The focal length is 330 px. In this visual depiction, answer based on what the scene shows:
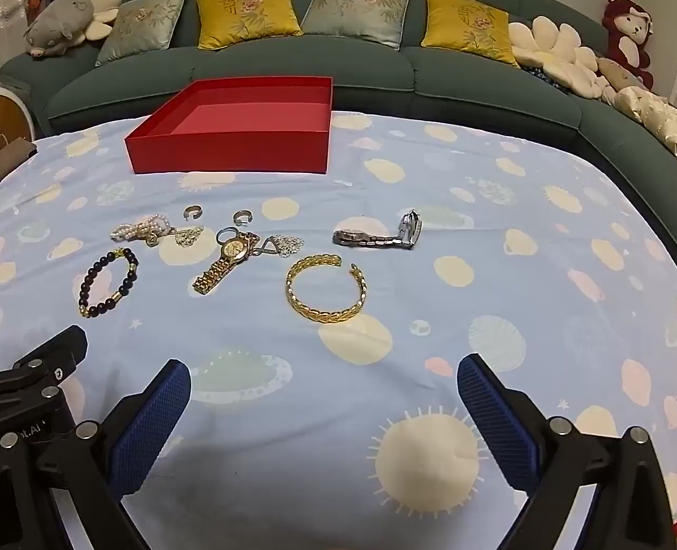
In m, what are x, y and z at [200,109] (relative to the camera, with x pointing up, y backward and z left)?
(0.281, -0.470, 0.232)

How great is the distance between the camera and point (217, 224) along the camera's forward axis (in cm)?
27.9

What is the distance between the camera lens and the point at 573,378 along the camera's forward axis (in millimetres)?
192

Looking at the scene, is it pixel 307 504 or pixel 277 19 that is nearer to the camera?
pixel 307 504

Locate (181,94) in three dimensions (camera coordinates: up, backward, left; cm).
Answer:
(28.4, -41.8, 24.6)

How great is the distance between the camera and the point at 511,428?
7.1cm

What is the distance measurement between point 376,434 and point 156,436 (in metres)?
0.13

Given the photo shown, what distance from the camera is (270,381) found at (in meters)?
0.19

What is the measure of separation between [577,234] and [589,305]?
0.12 meters

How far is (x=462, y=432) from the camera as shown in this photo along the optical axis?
16.9cm

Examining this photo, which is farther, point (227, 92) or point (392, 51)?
point (392, 51)

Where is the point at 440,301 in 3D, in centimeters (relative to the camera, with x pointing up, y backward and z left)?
(-2.0, -23.5, -7.6)

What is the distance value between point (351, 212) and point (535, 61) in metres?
1.36

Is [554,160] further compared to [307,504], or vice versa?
[554,160]

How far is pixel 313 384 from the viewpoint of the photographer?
0.19 m

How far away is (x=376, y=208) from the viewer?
30.6 centimetres

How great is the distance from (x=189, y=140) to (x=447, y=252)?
28.5 centimetres

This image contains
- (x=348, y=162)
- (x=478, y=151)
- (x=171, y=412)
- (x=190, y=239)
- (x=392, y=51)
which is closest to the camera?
(x=171, y=412)

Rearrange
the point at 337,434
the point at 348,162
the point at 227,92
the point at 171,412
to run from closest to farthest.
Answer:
the point at 171,412 < the point at 337,434 < the point at 348,162 < the point at 227,92

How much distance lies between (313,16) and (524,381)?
143.9cm

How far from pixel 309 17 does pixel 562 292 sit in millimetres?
1390

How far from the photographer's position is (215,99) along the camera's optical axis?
0.48 meters

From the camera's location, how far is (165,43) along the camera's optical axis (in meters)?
0.98
